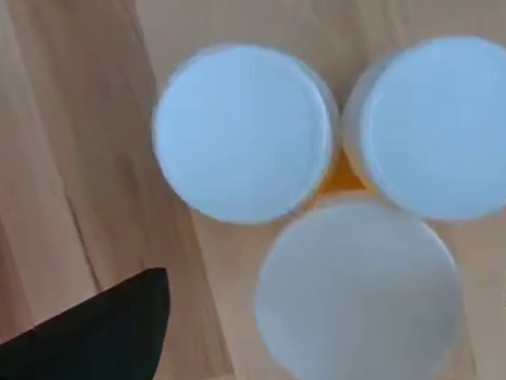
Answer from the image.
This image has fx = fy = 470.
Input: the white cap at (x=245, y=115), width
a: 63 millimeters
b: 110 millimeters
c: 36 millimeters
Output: c
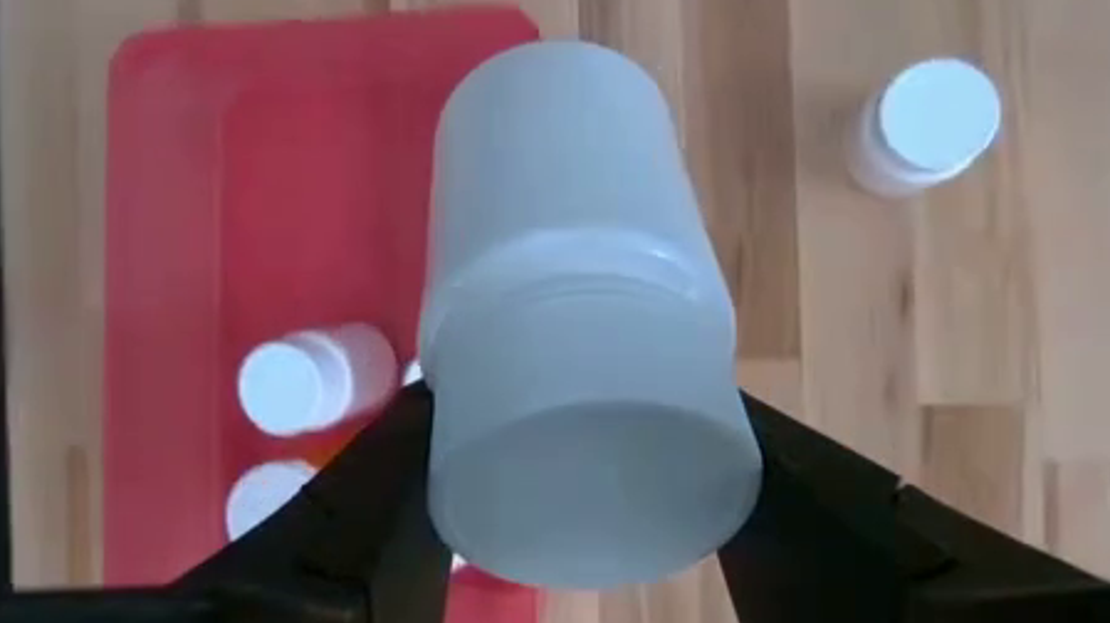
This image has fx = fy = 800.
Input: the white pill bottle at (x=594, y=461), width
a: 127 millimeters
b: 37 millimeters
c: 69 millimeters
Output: b
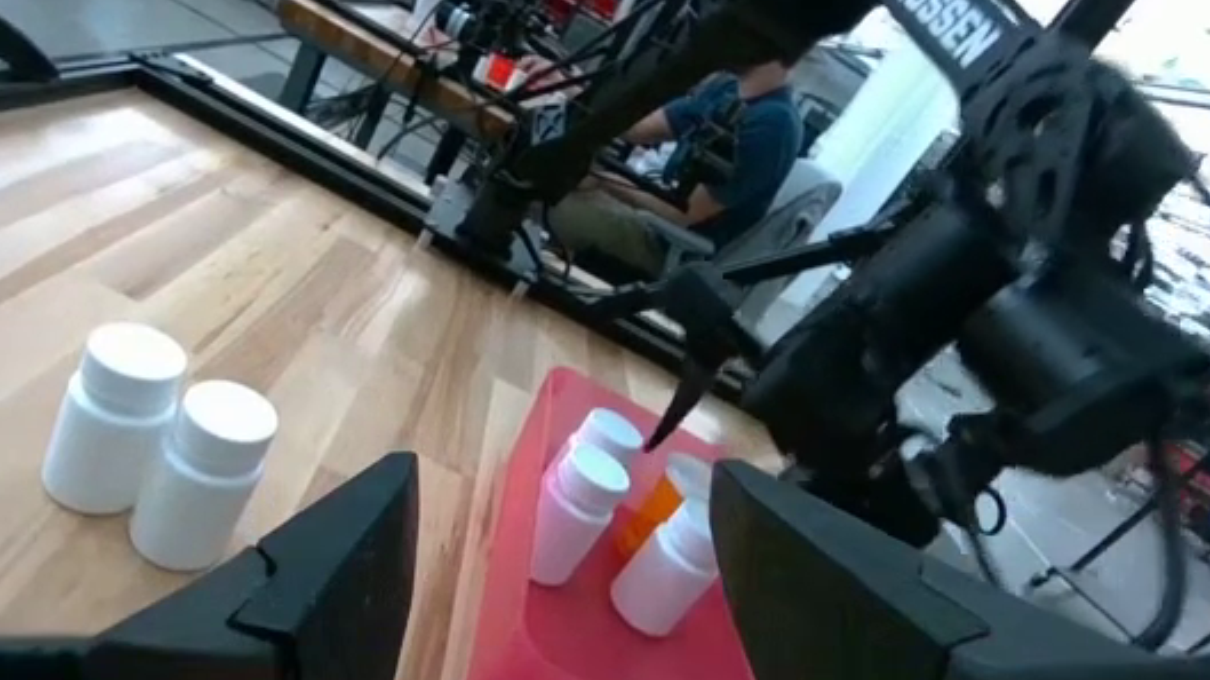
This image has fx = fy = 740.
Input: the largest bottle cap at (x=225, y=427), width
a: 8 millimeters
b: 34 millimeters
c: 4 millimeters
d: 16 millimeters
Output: b
